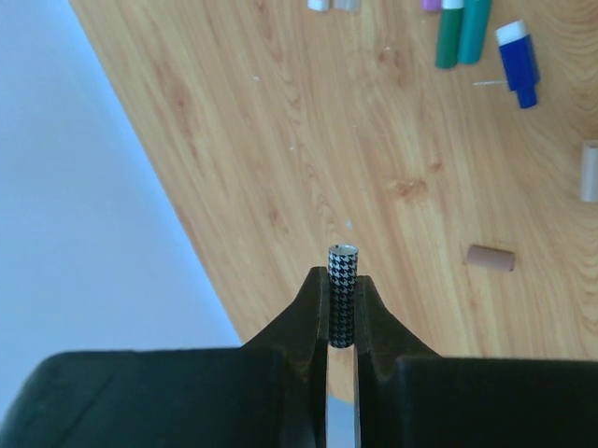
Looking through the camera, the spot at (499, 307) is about 0.280 metres away.
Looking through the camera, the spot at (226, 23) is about 0.337 metres away.
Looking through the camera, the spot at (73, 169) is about 0.563 metres away.
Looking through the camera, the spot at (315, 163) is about 0.345 metres away.
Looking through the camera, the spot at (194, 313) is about 0.687 metres away.
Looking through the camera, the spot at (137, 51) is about 0.461 metres away.
